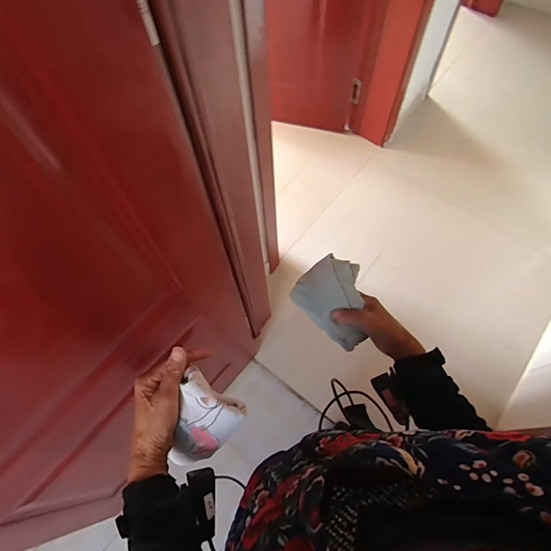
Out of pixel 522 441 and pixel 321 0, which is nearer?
pixel 522 441

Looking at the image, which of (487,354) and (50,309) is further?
(487,354)

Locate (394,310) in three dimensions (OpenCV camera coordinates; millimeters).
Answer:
(476, 139, 1522)

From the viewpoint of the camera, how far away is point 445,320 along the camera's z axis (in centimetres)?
145.3

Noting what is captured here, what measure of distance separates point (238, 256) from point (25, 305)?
432 millimetres

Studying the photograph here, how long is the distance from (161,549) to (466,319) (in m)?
1.363

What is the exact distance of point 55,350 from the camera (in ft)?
1.997

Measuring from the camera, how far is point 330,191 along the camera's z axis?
1.810 meters

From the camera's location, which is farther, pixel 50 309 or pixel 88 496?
pixel 88 496

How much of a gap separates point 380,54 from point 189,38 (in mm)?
1262

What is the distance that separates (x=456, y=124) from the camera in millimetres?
1786

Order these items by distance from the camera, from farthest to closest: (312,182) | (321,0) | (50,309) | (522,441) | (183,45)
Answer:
(312,182), (321,0), (50,309), (183,45), (522,441)

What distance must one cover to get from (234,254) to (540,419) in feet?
3.357

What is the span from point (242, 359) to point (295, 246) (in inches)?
24.96

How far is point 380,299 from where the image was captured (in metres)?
1.537

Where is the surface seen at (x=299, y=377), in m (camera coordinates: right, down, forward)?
(0.088, 0.367, 1.369)

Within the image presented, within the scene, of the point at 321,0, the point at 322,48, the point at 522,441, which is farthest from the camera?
the point at 322,48

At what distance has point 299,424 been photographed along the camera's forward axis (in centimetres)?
130.0

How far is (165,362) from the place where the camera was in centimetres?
43.7

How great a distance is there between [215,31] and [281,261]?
1.111 meters

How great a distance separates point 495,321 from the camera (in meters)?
1.424

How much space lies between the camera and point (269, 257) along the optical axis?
1.406m

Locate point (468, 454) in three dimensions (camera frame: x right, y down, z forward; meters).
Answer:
(0.133, 0.124, 0.261)
